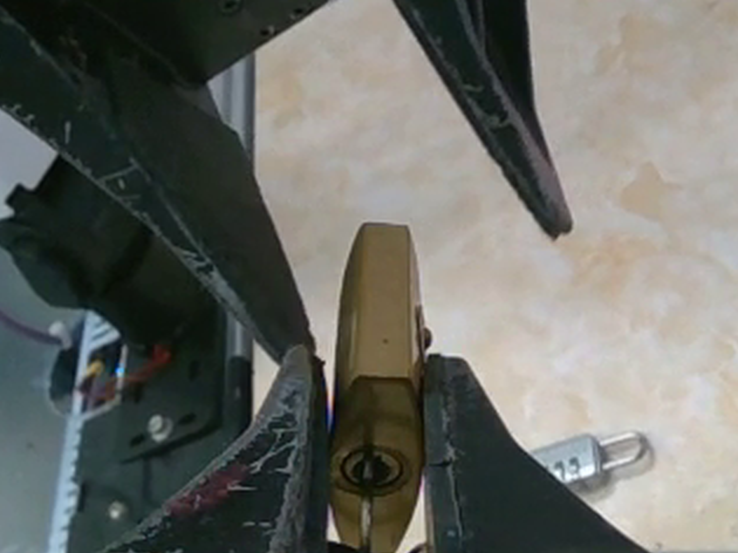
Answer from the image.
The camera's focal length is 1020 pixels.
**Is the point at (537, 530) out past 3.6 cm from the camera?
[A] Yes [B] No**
A

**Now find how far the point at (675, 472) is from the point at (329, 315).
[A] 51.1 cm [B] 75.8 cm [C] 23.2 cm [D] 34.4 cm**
C

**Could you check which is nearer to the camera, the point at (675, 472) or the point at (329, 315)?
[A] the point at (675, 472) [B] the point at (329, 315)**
A

